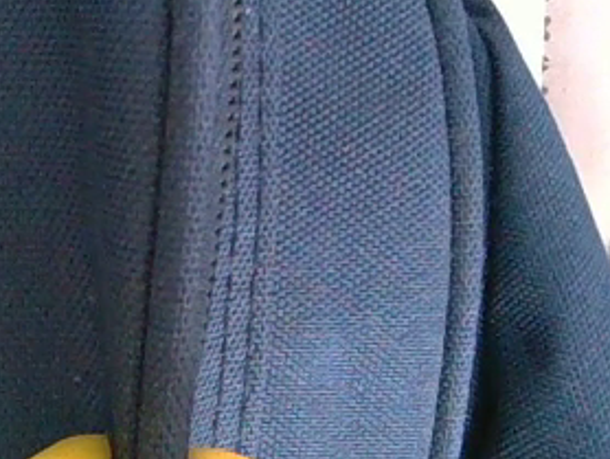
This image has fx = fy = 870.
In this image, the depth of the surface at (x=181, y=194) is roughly 8cm.
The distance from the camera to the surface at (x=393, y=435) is 12cm.
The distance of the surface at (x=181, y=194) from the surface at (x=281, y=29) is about 3cm.
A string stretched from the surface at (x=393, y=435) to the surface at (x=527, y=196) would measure 4cm.
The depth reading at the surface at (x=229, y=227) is 9cm.
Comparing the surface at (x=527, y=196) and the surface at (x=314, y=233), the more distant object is the surface at (x=527, y=196).
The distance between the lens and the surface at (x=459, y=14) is 12cm.
